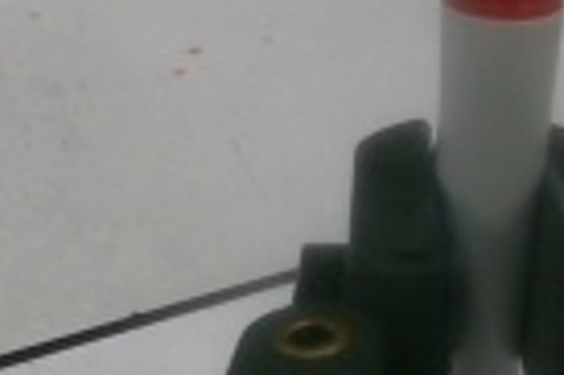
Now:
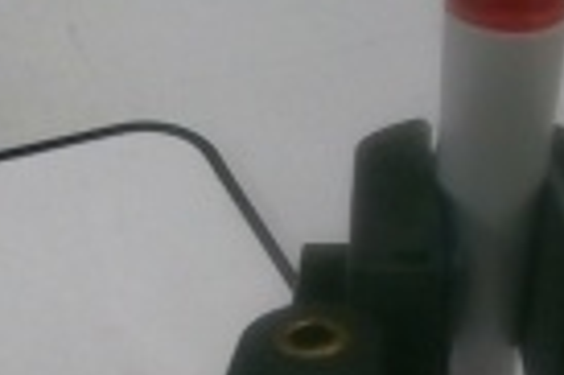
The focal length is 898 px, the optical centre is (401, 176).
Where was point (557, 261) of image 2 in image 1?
on the gripper
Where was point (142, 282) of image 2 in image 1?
out of view
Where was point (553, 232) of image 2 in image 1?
on the gripper
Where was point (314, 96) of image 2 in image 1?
hidden
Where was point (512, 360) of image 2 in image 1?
on the gripper
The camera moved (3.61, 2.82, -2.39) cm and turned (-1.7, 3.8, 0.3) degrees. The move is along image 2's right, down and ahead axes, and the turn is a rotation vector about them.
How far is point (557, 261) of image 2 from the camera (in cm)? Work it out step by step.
Same point in image 1: it moves with the camera, so can't triangulate
Depth ~ 8.4 cm
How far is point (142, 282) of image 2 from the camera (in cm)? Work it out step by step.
Same point in image 1: out of view, so can't triangulate
Depth ~ 19.5 cm
